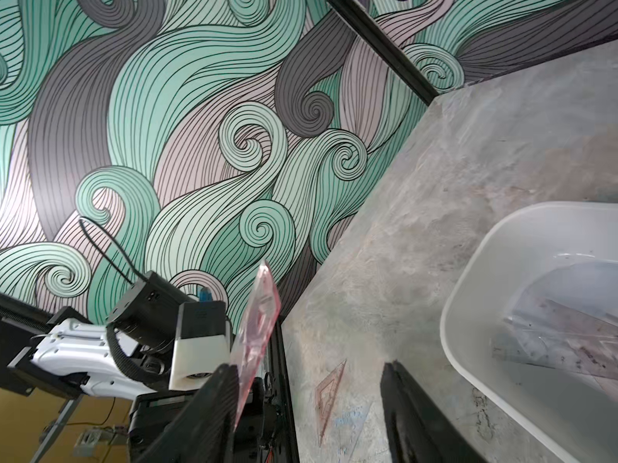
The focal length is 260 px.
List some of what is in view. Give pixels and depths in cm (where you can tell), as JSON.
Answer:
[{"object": "reddish set square", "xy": [330, 392], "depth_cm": 44.5}, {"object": "ruler", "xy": [257, 320]}, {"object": "bluish set square", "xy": [348, 424], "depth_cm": 37.9}, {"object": "box", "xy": [488, 249], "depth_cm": 27.1}]

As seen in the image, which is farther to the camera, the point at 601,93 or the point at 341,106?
the point at 341,106

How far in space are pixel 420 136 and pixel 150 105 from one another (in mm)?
651

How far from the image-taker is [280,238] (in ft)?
2.46

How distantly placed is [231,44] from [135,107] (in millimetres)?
268

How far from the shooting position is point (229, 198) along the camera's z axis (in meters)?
0.70

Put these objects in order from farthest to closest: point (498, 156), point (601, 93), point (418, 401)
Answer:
point (498, 156)
point (601, 93)
point (418, 401)

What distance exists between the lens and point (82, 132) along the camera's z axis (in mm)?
600

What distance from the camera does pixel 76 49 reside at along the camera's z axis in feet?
1.83

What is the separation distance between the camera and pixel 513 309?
26.9cm

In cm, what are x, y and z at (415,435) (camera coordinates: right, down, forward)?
(3.0, 5.4, 7.5)

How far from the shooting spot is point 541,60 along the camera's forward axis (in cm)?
44.1

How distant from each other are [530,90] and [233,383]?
1.774ft

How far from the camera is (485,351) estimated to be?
0.884 ft

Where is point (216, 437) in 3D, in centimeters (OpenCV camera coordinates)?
(-3.0, 6.2, 8.4)

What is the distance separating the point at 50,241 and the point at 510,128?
3.303 ft

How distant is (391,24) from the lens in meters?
0.61

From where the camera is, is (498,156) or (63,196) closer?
(498,156)
